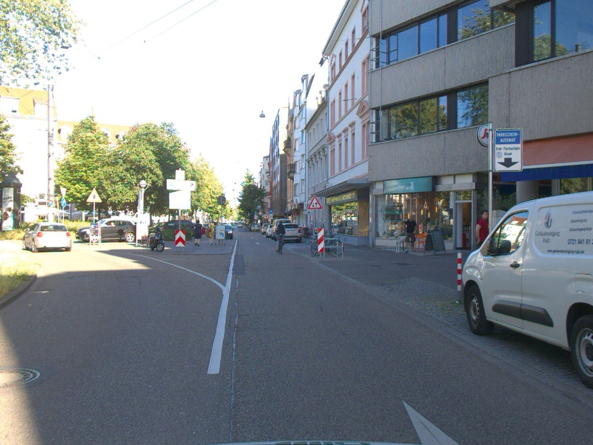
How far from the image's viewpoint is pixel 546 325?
6583mm

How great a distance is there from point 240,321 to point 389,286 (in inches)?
231

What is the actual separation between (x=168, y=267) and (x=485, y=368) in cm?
1496

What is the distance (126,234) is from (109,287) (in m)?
28.5

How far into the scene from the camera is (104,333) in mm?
8096

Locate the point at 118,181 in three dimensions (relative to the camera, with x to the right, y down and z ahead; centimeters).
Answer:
(-1543, -341, 5158)

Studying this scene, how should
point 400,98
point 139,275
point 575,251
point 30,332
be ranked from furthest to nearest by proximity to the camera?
point 400,98, point 139,275, point 30,332, point 575,251

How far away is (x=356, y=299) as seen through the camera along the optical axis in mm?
11986

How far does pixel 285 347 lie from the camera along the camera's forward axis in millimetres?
7347

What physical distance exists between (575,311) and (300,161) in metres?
68.7

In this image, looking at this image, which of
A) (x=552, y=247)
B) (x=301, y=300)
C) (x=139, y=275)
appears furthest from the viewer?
(x=139, y=275)

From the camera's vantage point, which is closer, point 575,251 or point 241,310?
point 575,251

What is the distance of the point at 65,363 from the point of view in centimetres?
640

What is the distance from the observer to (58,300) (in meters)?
11.8

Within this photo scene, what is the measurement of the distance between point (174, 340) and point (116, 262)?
601 inches

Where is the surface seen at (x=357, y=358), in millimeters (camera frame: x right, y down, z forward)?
(680, 1461, 6744)

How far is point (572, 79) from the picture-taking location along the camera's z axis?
615 inches

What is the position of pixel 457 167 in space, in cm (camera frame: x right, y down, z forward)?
(759, -246, 2837)

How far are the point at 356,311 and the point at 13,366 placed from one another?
18.3 ft

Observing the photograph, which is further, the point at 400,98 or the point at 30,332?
the point at 400,98

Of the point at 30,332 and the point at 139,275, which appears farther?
the point at 139,275

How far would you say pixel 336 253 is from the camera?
29.1m

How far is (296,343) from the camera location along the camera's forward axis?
746cm
